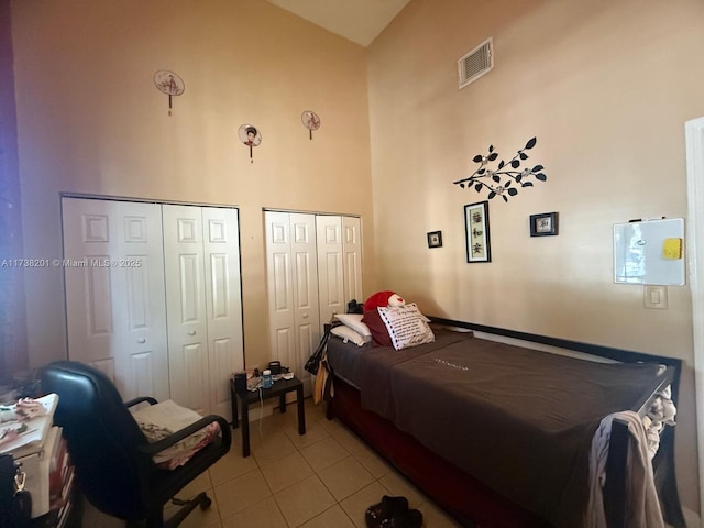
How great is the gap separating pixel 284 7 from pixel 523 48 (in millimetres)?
2331

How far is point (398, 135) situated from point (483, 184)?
4.04ft

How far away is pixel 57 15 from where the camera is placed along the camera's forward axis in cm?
187

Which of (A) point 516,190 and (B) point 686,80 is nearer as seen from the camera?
(B) point 686,80

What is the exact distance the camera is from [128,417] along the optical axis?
1137 millimetres

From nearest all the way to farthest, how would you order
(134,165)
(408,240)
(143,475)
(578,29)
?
(143,475)
(578,29)
(134,165)
(408,240)

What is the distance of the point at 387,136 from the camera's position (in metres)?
3.13

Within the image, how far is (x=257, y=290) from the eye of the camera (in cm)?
259

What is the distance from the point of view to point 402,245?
9.89ft

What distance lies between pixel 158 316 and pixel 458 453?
7.41 feet

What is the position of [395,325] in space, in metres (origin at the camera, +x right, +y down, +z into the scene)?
(0.34, 0.48, 2.16)

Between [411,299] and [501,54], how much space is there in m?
2.18

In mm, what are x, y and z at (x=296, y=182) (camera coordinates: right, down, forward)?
(-571, -842, 2803)

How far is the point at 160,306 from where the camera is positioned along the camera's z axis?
7.09 ft

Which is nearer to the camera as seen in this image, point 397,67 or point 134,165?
point 134,165

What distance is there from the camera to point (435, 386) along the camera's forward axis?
148 centimetres

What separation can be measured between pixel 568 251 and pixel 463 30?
6.53 feet

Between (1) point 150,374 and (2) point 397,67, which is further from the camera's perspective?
(2) point 397,67

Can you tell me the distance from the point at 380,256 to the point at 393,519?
7.84 ft

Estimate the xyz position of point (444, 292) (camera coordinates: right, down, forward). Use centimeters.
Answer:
(88, 26, 257)

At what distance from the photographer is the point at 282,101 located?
275cm

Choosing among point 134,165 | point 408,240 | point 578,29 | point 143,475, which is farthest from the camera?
point 408,240

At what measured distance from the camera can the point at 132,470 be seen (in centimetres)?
111
